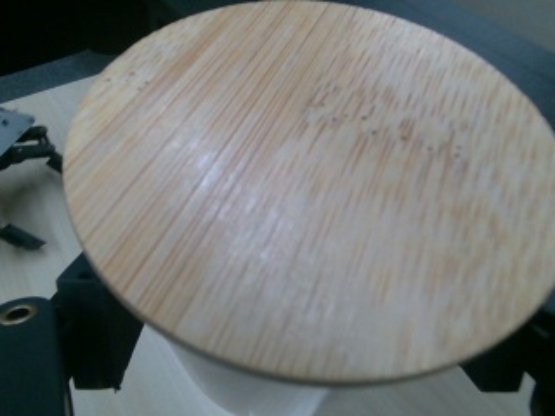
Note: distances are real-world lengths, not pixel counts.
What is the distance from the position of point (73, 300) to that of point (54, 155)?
39.2 centimetres

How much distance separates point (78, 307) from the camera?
0.251ft

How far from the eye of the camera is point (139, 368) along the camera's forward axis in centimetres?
32.9

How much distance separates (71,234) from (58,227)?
2.0 centimetres

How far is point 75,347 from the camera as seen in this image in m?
0.079

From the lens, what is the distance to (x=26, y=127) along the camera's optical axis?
1.115 ft

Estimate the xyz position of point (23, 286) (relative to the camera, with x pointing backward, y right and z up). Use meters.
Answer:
(-0.358, -0.256, -0.080)

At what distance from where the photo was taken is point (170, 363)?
0.336 meters

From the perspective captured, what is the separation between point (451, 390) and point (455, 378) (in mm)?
12

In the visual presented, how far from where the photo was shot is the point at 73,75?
1360mm

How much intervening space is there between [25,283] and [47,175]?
0.485ft

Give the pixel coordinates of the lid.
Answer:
(321, 182)

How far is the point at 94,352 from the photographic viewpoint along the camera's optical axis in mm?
79

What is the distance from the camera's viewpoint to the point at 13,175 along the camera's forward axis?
17.29 inches

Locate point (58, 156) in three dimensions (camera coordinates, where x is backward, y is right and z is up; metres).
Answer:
(-0.405, -0.248, 0.058)
